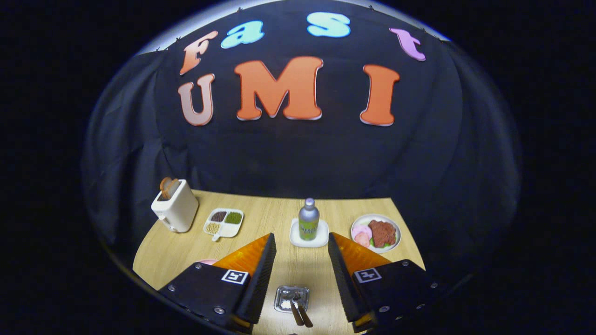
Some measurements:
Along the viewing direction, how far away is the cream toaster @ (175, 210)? That's 39.3 cm.
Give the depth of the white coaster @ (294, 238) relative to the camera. Estimated at 47.5 cm.
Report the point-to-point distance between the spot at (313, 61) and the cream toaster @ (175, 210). About 78.7 cm.
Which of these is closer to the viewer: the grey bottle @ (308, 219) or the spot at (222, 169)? Should be the grey bottle @ (308, 219).
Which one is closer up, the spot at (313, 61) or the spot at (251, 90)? Closer: the spot at (313, 61)
